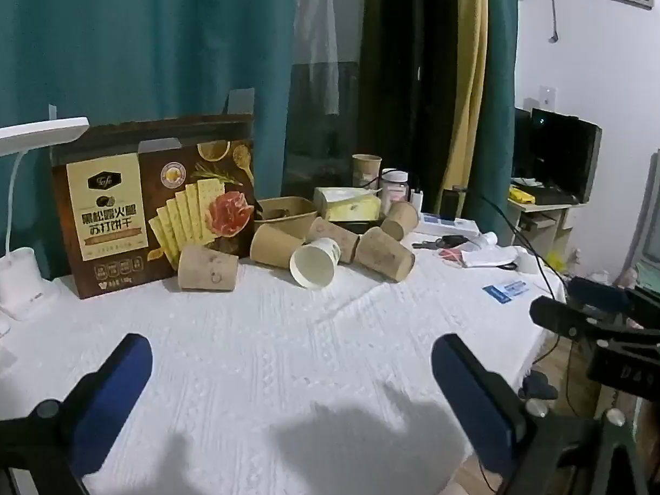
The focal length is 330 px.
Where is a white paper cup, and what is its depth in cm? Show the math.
Location: (314, 262)
Edge pixels: (308, 243), (326, 285)
Size in pixels = sqrt((326 - 308)**2 + (285 - 243)**2) = 46 px
Real size ~ 7.2 cm
Distance from the camera = focal length * real size / size in pixels = 330 * 7.2 / 46 = 51.7 cm
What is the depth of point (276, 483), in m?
0.229
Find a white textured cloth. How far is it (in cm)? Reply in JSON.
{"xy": [292, 431], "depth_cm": 28.4}
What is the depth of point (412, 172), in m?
1.264
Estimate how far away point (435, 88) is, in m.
1.116
